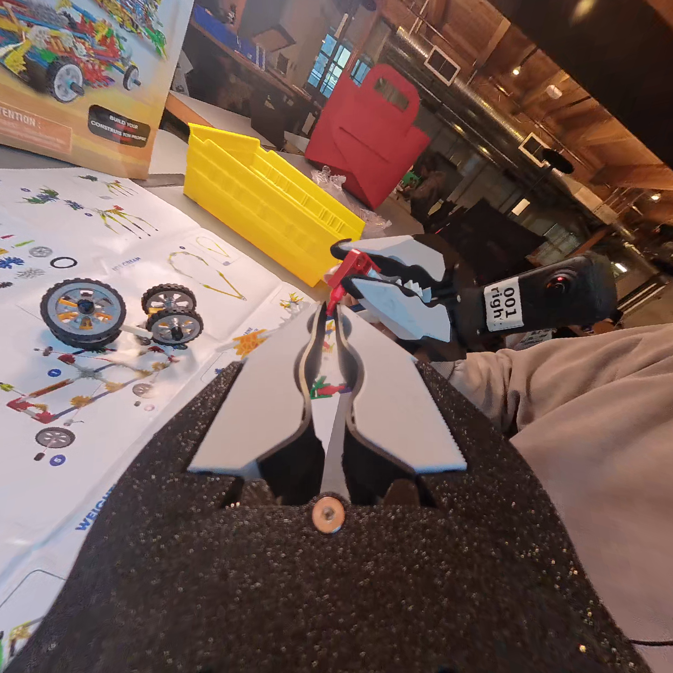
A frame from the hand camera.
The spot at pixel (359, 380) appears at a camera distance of 96 millimetres.
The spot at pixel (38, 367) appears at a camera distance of 196 millimetres.
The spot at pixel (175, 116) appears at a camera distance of 652 millimetres.
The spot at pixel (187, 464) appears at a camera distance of 64 millimetres.
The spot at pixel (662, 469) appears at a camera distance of 204 millimetres.
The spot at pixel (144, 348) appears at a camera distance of 248 millimetres.
